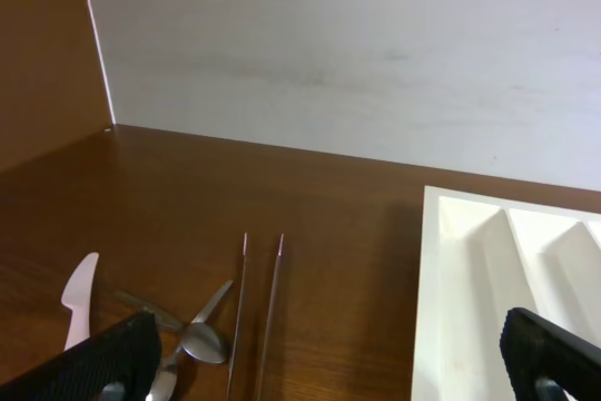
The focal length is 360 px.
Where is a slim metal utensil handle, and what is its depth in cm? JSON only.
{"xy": [203, 315], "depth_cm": 30.8}
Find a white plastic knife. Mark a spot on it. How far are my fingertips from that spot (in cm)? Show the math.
Where the fingertips would meet: pixel (329, 329), depth ≈ 9.5 cm
White plastic knife: pixel (77, 291), depth ≈ 32.0 cm
Ahead = object depth - fingertip depth = 32.0 - 9.5 = 22.5 cm
Right of the fingertips ≈ -22.8 cm
Down from the fingertips ≈ 4.6 cm
Total distance = √(ahead² + right² + down²) = √(22.5² + (-22.8)² + 4.6²) = 32.4 cm
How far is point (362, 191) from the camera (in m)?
0.523
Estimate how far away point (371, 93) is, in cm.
57.2
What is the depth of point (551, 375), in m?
0.076
